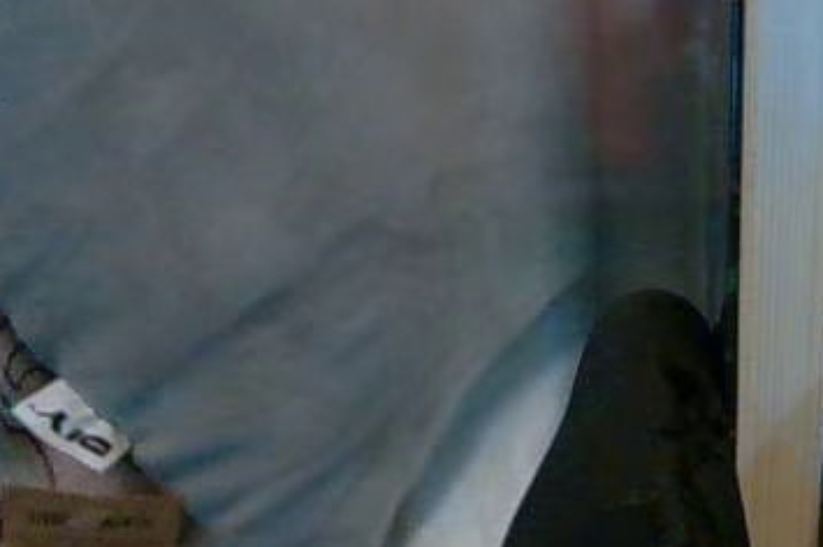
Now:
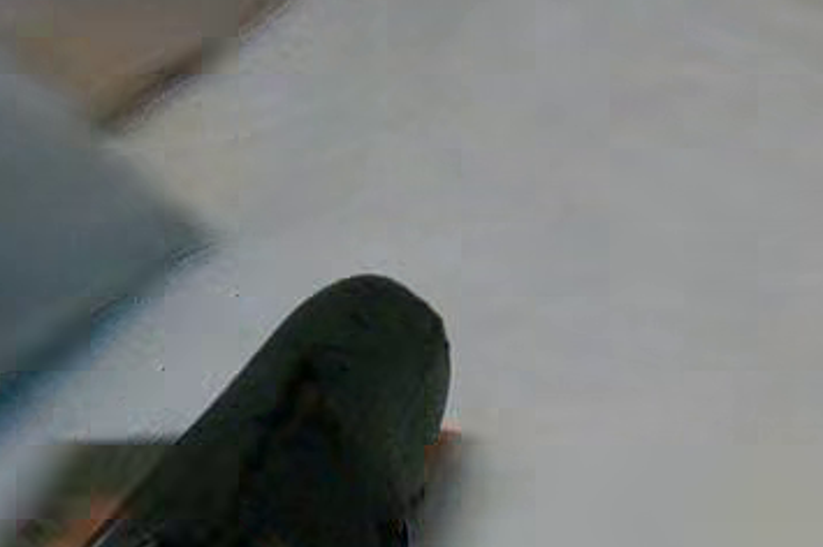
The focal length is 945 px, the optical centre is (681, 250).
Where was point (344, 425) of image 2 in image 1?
on the gripper
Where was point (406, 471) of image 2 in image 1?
on the gripper
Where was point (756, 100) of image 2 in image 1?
out of view
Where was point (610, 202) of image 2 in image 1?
out of view
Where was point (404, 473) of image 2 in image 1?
on the gripper
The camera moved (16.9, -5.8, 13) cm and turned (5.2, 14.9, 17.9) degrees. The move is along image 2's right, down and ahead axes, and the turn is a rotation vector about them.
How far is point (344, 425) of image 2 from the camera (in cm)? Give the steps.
Match in image 1: it moves with the camera, so can't triangulate
Estimated depth ~ 7.5 cm
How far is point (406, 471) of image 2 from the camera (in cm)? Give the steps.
Match in image 1: it moves with the camera, so can't triangulate
Estimated depth ~ 8.5 cm
